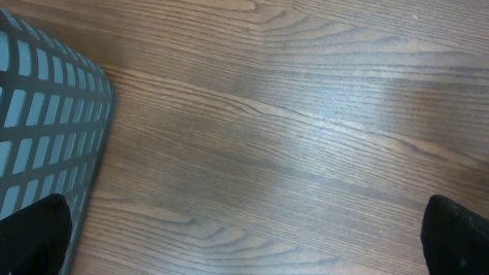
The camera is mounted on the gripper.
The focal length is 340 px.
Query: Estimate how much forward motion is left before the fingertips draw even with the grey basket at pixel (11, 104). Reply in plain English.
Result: The approach-axis offset between the TCP and the grey basket at pixel (11, 104) is 12.3 cm.
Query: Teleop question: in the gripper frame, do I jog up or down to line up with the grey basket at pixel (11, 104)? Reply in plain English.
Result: In the gripper frame, pointing straight at the grey basket at pixel (11, 104) requires the gripper to move down.
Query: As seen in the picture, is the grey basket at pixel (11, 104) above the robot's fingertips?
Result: Yes.
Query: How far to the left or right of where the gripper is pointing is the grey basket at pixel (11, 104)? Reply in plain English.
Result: The horizontal offset in the image from the tool tip to the grey basket at pixel (11, 104) is 15.1 cm to the left.
